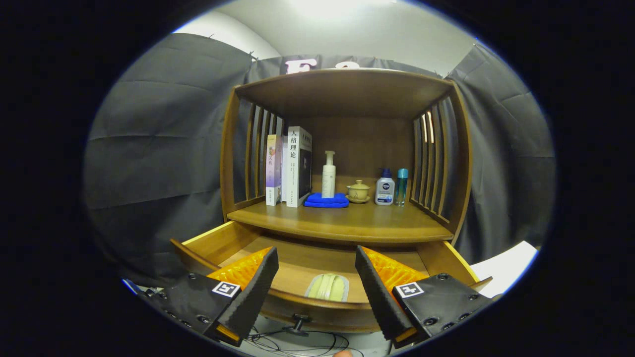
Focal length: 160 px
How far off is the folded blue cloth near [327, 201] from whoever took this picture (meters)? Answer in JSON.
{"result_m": 0.470}
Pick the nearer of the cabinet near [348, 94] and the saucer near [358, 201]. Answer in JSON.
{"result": "cabinet"}
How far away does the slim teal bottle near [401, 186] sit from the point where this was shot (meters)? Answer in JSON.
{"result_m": 0.489}
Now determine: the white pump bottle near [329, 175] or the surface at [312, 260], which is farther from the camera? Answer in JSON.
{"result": "white pump bottle near [329, 175]"}
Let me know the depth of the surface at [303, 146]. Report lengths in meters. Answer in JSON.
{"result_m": 0.483}
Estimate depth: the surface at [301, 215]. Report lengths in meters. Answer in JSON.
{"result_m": 0.385}
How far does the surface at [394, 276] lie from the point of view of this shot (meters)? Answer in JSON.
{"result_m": 0.086}
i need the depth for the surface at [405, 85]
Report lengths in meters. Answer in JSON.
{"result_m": 0.273}
